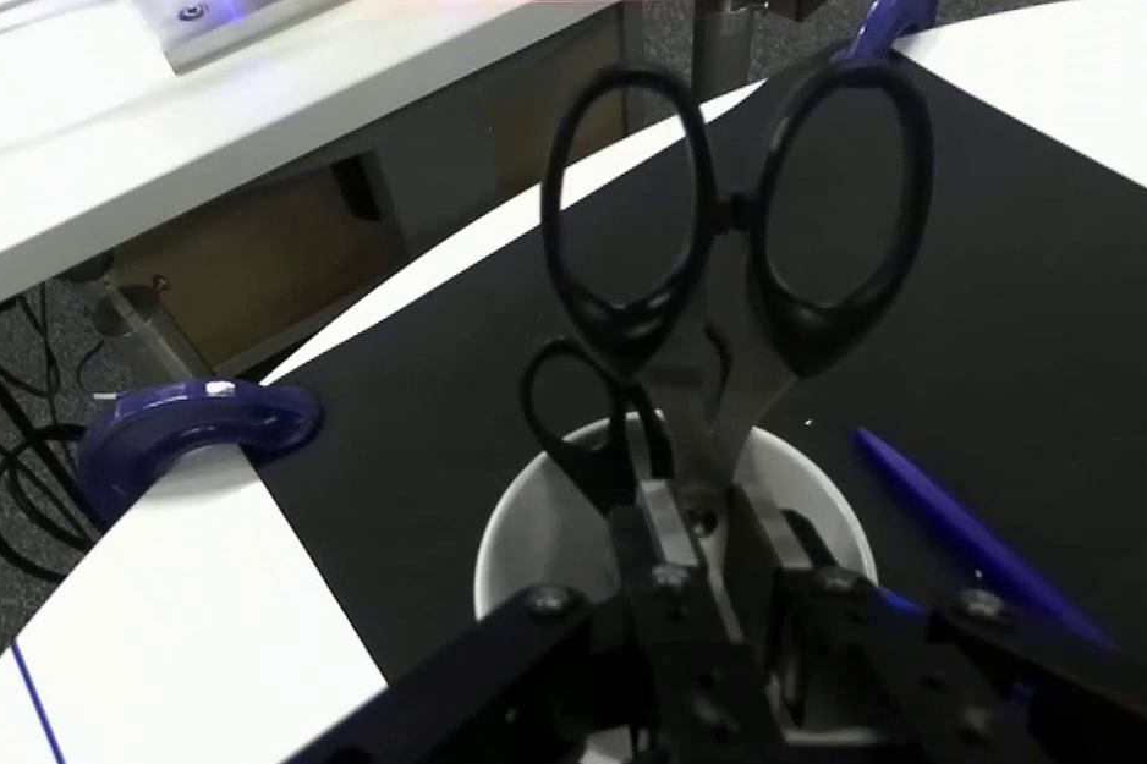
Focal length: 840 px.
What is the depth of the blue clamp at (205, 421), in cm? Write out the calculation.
Actual size ≈ 8.9 cm
Edge pixels: (79, 473), (292, 387)
Size in pixels = √((292 − 79)² + (473 − 387)²) = 230 px
Distance = focal length × actual size ÷ size in pixels = 840 × 8.9 ÷ 230 = 32.5 cm
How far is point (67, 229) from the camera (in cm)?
39.9
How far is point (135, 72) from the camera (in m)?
0.46
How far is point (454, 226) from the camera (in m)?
0.60
